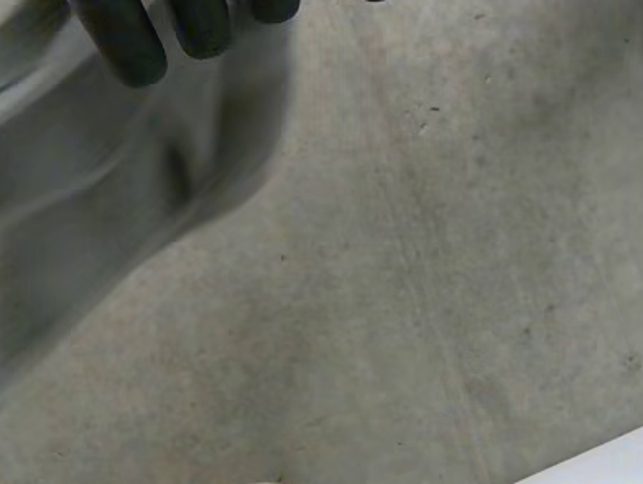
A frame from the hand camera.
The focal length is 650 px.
The camera sees the grey concrete floor @ (x=485, y=249) at a depth of 71.8 centimeters.
The vector from the point at (x=464, y=351) to the grey concrete floor @ (x=485, y=249) has a length of 11.7 centimeters.
The point at (x=430, y=372) lies at a distance from the point at (x=520, y=56) of about 38.0 centimeters.
Seen from the camera, the point at (x=566, y=37) lies at a depth of 74.2 centimeters.
